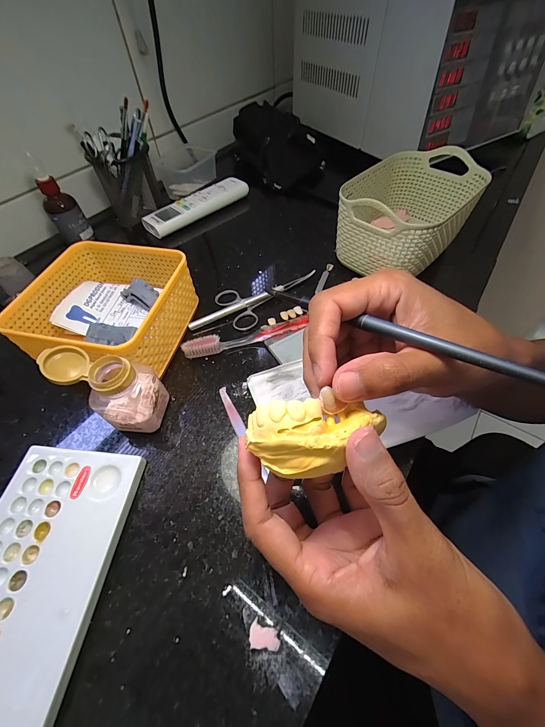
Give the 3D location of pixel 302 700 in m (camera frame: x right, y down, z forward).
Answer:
(0.017, 0.184, 0.156)

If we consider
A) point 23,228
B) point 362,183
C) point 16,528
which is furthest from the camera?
point 23,228

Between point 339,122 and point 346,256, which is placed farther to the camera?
point 339,122

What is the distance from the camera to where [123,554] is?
198mm

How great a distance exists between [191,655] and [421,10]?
2.349ft

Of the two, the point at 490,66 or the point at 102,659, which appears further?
the point at 490,66

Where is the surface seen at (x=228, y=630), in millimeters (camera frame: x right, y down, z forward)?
(-27, 162, 174)

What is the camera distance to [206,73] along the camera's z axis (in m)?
0.945

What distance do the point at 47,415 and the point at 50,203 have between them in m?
0.317

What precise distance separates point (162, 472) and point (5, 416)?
166 mm

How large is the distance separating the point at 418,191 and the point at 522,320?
102.7cm

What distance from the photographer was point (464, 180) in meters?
0.348

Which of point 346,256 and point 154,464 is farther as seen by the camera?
point 346,256

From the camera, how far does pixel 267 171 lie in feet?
1.793

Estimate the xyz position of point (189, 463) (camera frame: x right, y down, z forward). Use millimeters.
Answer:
(-67, 81, 231)

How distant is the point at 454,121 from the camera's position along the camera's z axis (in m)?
0.488

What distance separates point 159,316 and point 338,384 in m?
0.190

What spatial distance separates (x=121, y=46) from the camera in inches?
18.23

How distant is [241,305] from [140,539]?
23.2 centimetres

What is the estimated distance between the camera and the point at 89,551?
0.194 metres

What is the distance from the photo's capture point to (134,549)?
0.199 meters

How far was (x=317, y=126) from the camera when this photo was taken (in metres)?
0.642

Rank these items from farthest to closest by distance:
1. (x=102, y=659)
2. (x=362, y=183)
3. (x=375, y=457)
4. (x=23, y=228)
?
(x=23, y=228), (x=362, y=183), (x=102, y=659), (x=375, y=457)
